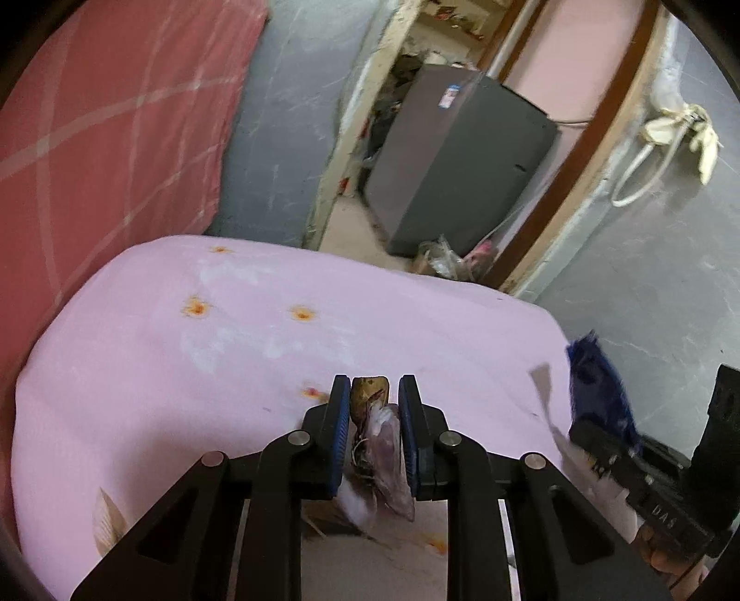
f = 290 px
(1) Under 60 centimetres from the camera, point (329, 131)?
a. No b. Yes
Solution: b.
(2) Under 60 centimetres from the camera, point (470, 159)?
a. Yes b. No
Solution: b.
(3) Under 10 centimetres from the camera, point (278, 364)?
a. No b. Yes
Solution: a.
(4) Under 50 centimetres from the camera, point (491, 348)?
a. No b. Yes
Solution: b.
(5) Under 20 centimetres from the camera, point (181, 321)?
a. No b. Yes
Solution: b.
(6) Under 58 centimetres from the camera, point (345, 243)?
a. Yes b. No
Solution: b.
